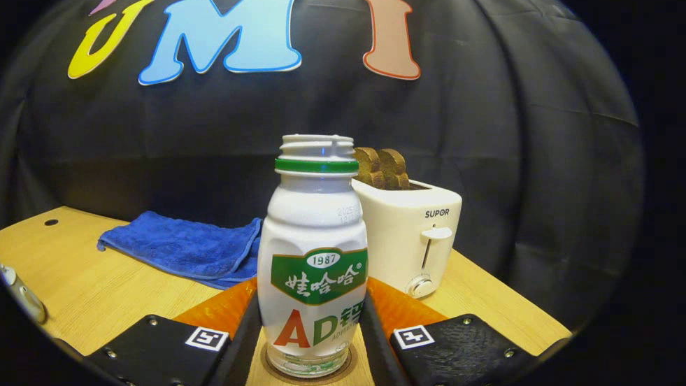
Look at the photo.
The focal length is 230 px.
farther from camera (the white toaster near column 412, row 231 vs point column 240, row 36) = point column 240, row 36
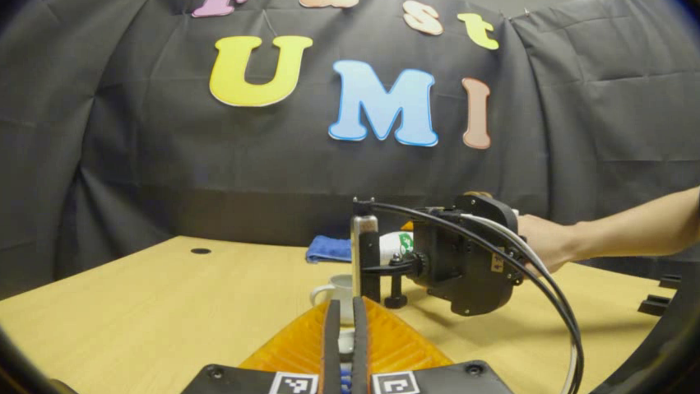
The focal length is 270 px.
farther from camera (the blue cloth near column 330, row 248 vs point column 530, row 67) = point column 530, row 67
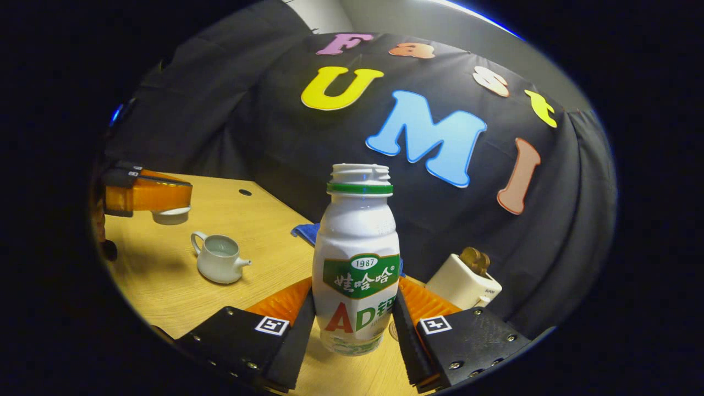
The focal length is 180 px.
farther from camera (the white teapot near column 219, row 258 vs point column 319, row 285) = white teapot near column 219, row 258
